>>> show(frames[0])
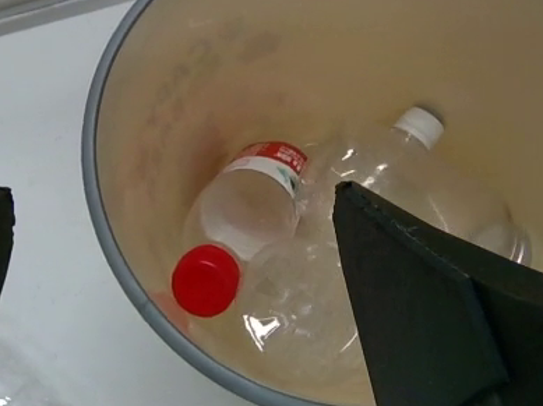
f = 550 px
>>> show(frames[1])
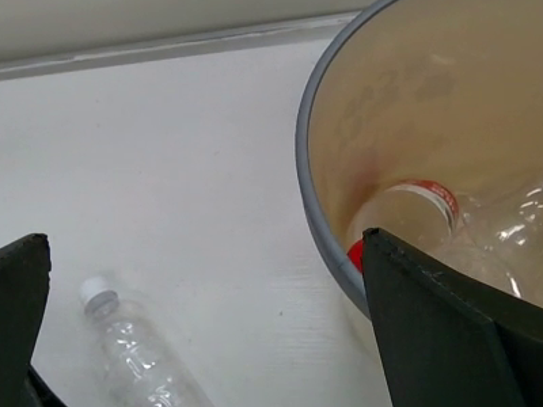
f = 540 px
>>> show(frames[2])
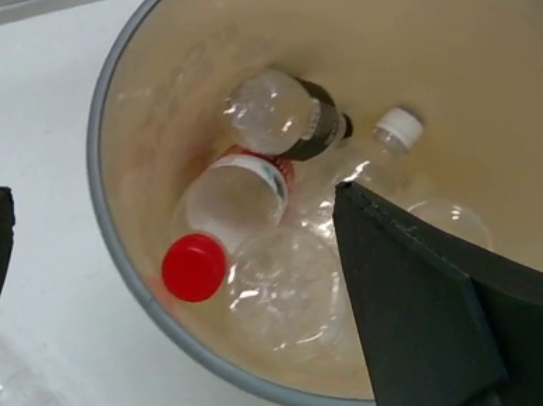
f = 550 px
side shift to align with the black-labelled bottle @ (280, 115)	6.6 cm to the right
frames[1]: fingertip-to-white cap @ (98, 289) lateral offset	10.8 cm to the left
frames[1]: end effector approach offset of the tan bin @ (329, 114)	14.9 cm
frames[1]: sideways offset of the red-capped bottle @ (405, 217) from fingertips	13.2 cm to the right
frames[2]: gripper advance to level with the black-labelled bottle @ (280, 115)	16.2 cm
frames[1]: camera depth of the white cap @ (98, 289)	48.8 cm
